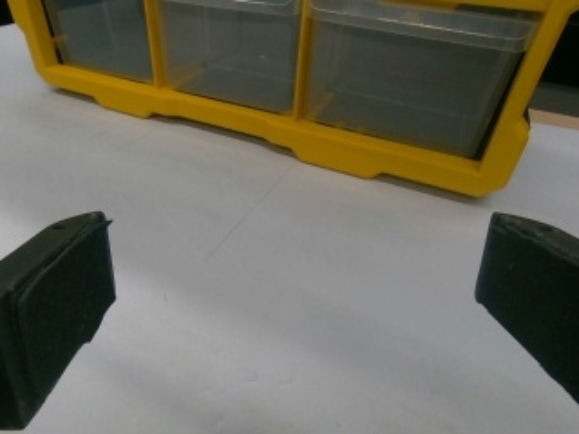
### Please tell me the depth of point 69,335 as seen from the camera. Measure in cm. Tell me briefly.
It's 7.3 cm away.

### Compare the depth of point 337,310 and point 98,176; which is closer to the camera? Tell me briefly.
The nearer one is point 337,310.

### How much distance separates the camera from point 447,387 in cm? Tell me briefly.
It's roughly 15.7 cm from the lens.

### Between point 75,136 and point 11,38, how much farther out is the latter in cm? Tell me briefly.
Looks like 18.3 cm.

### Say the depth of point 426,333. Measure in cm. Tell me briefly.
The camera is 17.6 cm from point 426,333.

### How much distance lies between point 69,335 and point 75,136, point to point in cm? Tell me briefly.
Approximately 26.5 cm.

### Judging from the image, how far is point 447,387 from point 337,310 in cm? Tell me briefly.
It comes to 5.3 cm.

